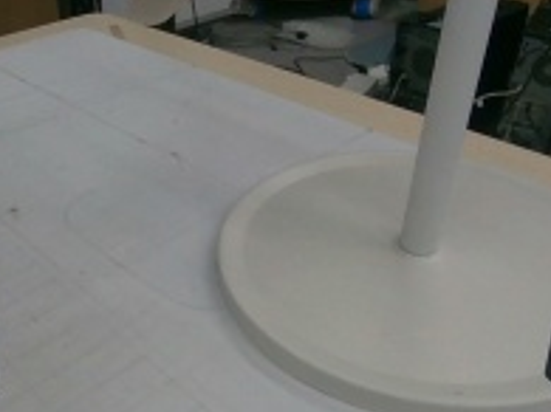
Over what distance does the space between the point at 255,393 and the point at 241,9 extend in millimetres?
3303

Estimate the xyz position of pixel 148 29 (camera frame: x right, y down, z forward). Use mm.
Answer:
(-147, -203, 705)

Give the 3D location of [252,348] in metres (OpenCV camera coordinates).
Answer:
(-0.010, 0.064, 0.271)

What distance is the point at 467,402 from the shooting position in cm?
23.5

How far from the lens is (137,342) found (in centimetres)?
27.2

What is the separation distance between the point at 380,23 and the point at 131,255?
312.1 cm

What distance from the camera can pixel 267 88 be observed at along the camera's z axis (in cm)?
54.5

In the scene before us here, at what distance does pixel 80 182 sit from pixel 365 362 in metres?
0.233

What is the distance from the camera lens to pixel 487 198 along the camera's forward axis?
1.184 feet

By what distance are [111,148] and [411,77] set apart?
1550mm

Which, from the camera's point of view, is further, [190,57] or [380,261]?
[190,57]

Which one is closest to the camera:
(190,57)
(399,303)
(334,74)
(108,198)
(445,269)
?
(399,303)

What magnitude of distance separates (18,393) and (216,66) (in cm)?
41.4

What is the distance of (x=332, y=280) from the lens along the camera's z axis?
295 mm

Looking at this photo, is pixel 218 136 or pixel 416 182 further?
pixel 218 136

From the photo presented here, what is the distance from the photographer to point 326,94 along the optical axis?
0.529 m

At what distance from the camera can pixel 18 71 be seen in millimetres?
575

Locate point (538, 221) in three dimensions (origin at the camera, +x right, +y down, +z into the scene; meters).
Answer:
(0.137, 0.009, 0.342)

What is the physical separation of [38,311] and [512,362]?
8.37 inches

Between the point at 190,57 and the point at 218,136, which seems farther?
the point at 190,57

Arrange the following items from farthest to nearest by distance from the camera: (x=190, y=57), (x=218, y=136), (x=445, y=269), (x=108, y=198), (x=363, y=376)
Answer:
(x=190, y=57) > (x=218, y=136) > (x=108, y=198) > (x=445, y=269) > (x=363, y=376)

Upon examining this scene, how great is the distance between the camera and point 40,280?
0.307 metres

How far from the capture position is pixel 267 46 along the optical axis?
9.626 ft
